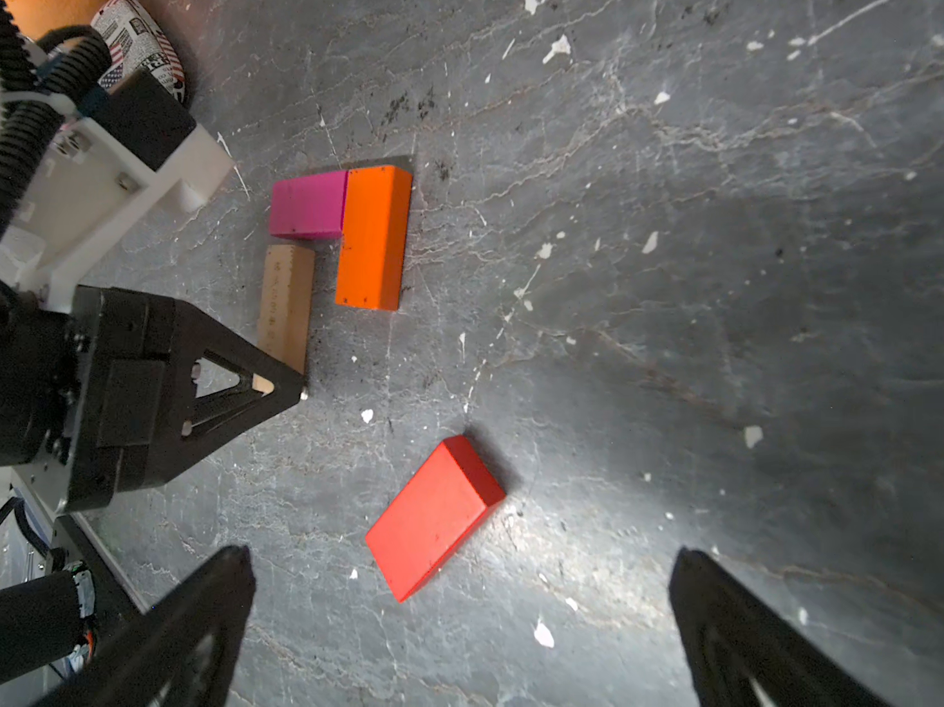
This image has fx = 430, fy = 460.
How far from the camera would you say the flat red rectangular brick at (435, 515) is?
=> about 16.7 centimeters
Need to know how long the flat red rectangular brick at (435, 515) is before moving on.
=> about 6.3 centimeters
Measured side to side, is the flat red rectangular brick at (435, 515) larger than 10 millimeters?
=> yes
